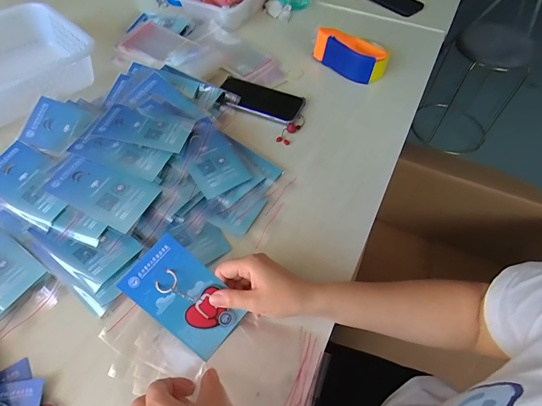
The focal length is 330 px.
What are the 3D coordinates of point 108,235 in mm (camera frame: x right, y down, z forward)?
(-216, 43, 441)

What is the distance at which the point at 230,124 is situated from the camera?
1.956ft

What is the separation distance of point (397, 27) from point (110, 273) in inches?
34.04

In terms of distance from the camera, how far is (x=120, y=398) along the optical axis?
36.3 cm

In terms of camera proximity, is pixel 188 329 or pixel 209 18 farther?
pixel 209 18

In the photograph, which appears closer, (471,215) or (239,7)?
(239,7)

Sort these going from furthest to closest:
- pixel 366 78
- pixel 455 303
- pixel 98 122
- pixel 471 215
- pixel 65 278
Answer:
pixel 471 215 → pixel 366 78 → pixel 98 122 → pixel 65 278 → pixel 455 303

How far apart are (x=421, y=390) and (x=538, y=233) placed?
88.5 centimetres

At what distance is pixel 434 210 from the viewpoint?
113.0 centimetres

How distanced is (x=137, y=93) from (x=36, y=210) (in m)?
0.247

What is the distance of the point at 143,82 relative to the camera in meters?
0.574

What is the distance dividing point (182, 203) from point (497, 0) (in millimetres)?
1929

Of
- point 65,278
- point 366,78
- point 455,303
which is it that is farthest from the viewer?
point 366,78

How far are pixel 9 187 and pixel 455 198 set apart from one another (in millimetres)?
1133

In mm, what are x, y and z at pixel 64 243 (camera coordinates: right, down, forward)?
(-269, 53, 434)

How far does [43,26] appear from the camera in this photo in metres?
0.726

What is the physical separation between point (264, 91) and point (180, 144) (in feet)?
0.805

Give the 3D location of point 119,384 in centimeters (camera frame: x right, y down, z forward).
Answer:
(-16.9, 20.3, 37.1)

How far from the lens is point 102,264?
1.389ft

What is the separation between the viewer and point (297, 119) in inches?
24.23

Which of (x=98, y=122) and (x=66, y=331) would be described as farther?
(x=98, y=122)

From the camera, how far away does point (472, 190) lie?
3.382 feet

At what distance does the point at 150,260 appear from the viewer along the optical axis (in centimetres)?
37.8
